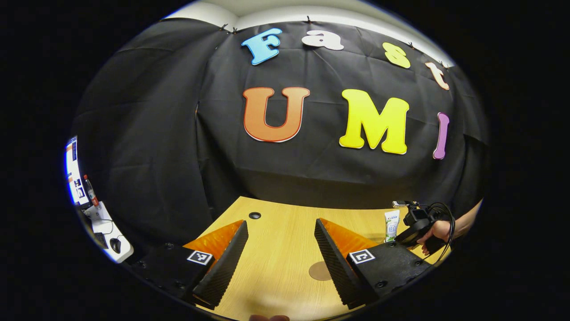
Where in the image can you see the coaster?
(319, 270)

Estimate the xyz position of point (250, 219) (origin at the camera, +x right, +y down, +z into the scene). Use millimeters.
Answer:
(-132, 256, 501)

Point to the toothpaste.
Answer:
(392,224)

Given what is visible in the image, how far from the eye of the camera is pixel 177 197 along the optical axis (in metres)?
0.533

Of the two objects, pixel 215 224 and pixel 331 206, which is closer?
pixel 215 224

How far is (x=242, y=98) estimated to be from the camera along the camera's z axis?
60.4 cm

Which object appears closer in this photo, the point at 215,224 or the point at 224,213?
the point at 215,224

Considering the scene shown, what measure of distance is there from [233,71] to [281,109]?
382mm

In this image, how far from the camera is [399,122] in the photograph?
0.466 m

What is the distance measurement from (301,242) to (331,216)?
0.772ft

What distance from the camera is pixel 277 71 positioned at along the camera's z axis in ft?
1.841

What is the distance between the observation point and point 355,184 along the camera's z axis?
1.895 feet

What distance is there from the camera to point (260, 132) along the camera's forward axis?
611mm

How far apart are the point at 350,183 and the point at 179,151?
2.668ft

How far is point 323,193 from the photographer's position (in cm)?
61.8

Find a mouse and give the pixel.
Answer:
(116,245)

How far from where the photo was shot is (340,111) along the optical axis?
1.765ft

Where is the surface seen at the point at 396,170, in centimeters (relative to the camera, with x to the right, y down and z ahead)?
(52.7, 4.2, 51.4)

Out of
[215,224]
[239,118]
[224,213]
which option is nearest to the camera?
[215,224]

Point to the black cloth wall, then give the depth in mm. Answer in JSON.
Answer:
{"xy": [311, 170], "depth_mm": 600}

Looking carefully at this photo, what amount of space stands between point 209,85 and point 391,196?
115.3 centimetres
